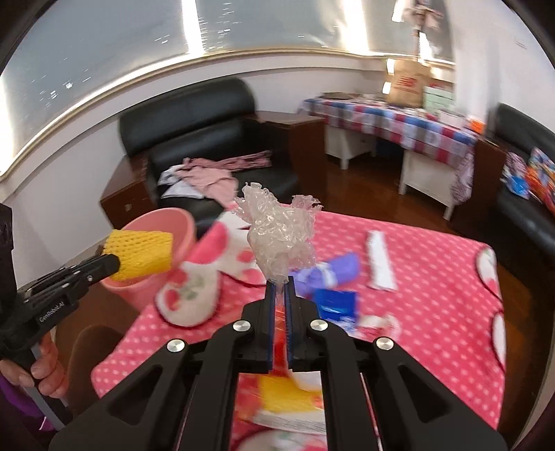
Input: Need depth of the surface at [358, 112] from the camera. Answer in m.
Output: 1.168
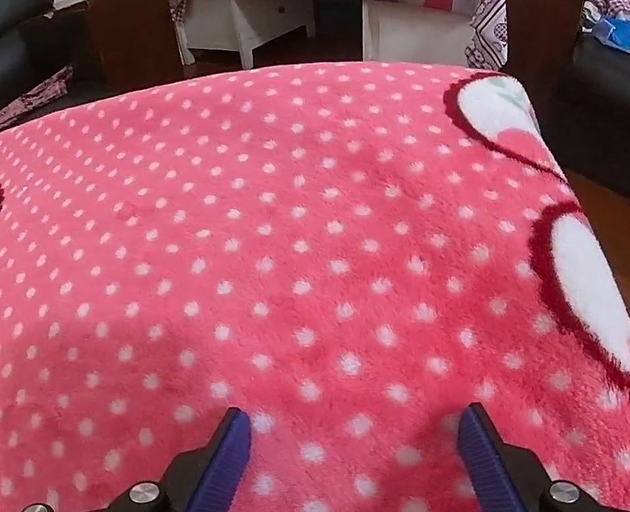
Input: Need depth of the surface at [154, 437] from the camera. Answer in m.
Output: 0.121
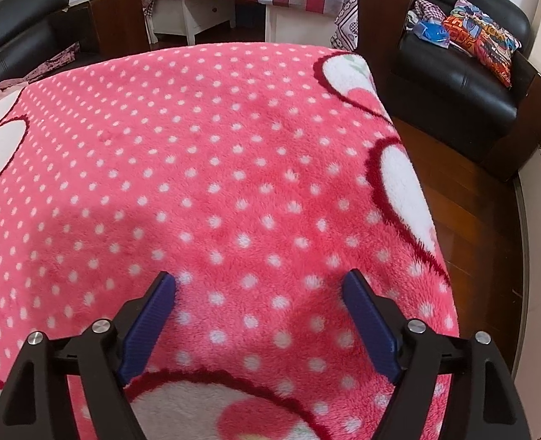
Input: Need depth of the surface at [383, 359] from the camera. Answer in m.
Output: 0.071
